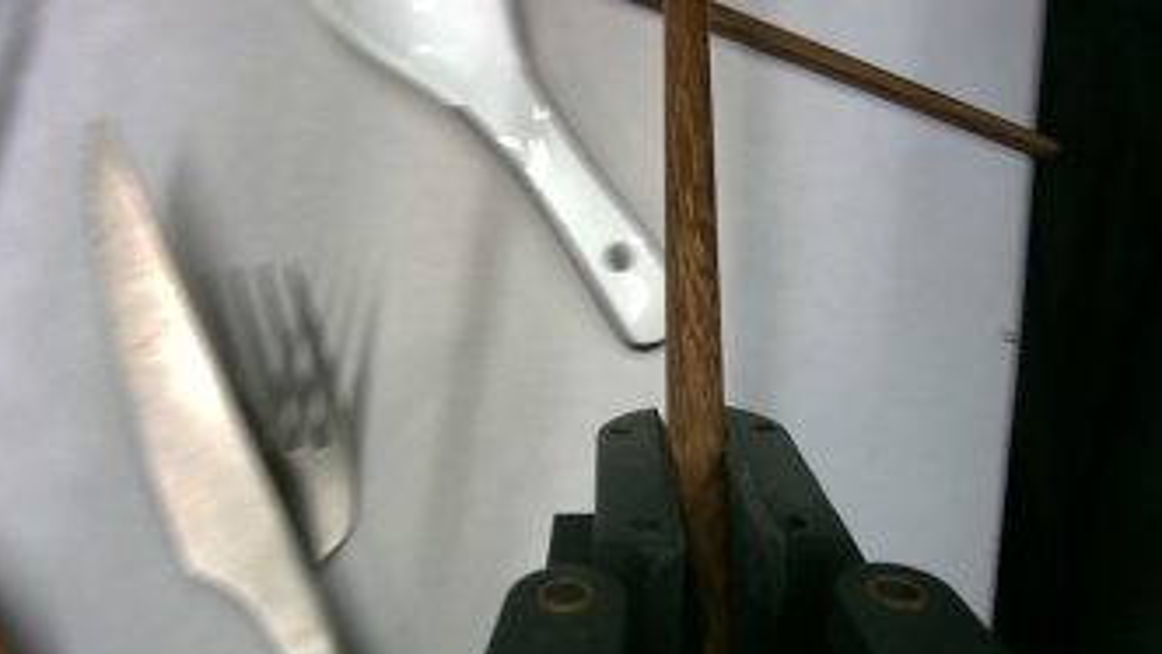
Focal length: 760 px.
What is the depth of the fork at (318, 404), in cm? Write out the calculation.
True size ≈ 5.9 cm
Opposite edges: (260, 267), (359, 499)
Size in the image = √((359 - 260)² + (499 - 267)²) = 252 px
Depth = focal length × true size / size in the image = 760 × 5.9 / 252 = 17.8 cm
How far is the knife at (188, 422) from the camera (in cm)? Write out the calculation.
True size ≈ 1.9 cm
Opposite edges: (141, 443), (234, 402)
Size in the image = √((234 - 141)² + (443 - 402)²) = 102 px
Depth = focal length × true size / size in the image = 760 × 1.9 / 102 = 14.2 cm
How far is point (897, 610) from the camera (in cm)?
6.6
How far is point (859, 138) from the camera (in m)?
0.181
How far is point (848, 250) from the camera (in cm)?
17.6
